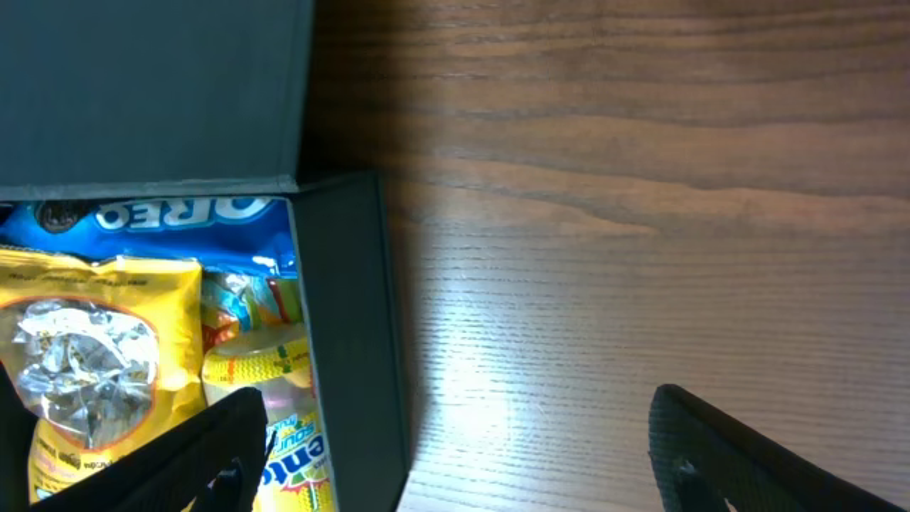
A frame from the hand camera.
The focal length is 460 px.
Q1. With pixel rows counted downward from the top edge, which has the smaller row number, the yellow packet at pixel <100, 320> or the blue wrapper at pixel <229, 232>?
(1) the yellow packet
(2) the blue wrapper
A1. (2) the blue wrapper

Q2. In a per-half count of items, which half's total, right or left, does the yellow packet at pixel <100, 320> not add to?
(1) right
(2) left
A2. (1) right

Q3. Which of the yellow packet at pixel <100, 320> or the blue wrapper at pixel <229, 232> survives longer if the picture is cropped downward from its top?
(1) the yellow packet
(2) the blue wrapper
A3. (1) the yellow packet

